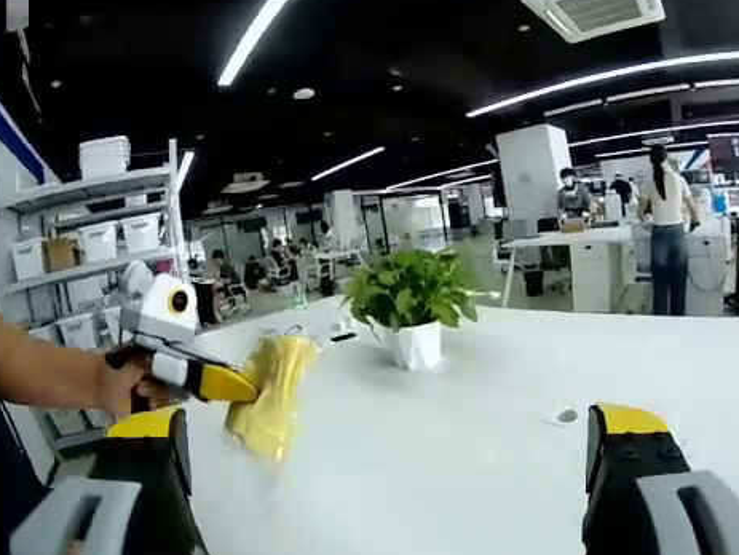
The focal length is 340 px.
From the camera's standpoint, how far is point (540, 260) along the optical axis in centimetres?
408.3

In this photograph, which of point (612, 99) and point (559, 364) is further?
point (612, 99)

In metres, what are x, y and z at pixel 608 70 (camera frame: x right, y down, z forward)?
(2.452, -2.139, 2.327)

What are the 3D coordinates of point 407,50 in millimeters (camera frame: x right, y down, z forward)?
(321, -2055, 2531)

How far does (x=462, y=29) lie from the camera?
2166 millimetres

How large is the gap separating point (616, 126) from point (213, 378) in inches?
249.78

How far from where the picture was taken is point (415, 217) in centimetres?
563.7

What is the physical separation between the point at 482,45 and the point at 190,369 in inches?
128.69

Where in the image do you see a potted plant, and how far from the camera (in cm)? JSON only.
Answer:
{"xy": [409, 307], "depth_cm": 75.9}

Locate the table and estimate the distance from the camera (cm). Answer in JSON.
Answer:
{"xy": [449, 447], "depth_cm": 52.1}

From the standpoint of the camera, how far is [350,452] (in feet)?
1.823

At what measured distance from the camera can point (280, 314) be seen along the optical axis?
1.822 m

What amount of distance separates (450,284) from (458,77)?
3.181 meters

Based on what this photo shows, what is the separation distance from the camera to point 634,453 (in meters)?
0.061

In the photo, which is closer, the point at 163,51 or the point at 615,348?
the point at 615,348

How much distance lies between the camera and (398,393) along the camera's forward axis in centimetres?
76.0

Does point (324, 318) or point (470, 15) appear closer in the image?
point (324, 318)

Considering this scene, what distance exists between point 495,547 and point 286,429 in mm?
316

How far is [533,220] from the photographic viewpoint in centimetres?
466.1
